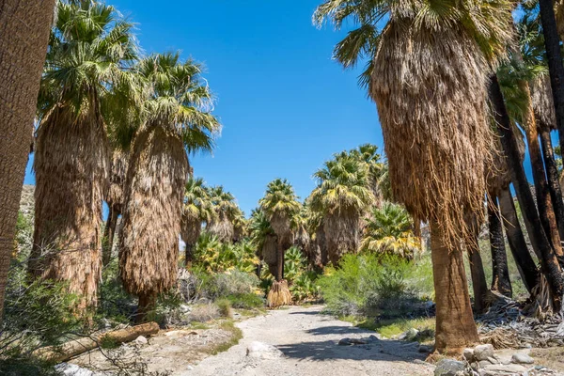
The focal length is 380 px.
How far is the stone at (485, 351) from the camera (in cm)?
632.0
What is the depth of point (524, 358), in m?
6.19
